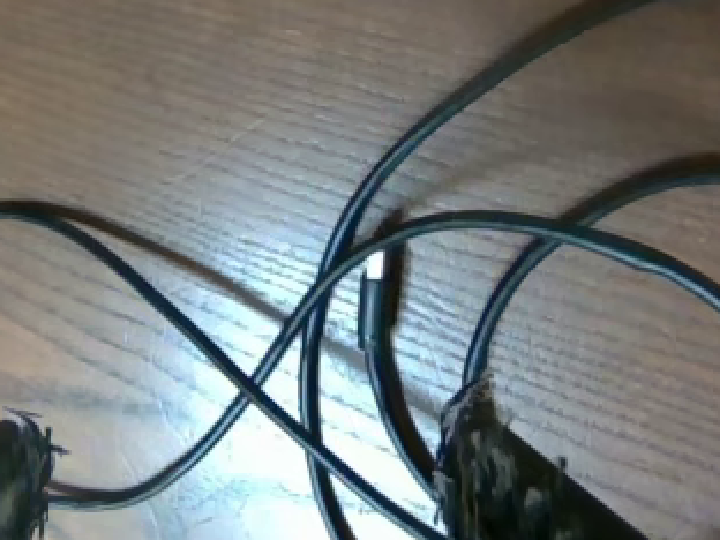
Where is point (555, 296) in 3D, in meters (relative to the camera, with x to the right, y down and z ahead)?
(0.050, 0.007, 0.212)

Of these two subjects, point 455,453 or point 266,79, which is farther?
point 266,79

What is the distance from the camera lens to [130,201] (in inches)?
9.11

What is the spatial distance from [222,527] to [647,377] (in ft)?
0.459

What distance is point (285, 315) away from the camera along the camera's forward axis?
0.754ft

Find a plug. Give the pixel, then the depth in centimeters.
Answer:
[384, 298], 22.0 centimeters

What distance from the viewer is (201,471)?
0.251 metres

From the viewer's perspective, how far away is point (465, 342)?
220 mm

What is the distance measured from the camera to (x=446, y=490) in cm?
10.1

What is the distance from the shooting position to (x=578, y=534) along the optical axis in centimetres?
7.0

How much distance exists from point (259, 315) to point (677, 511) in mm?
125

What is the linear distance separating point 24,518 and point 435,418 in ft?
0.503

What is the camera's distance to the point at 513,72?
0.199 metres

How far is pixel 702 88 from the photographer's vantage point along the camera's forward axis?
192mm

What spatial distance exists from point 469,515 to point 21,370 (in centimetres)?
21.3

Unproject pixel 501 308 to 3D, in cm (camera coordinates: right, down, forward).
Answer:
(3.7, 1.0, 21.4)

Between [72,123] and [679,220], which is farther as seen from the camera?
[72,123]

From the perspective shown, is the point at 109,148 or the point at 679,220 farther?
the point at 109,148
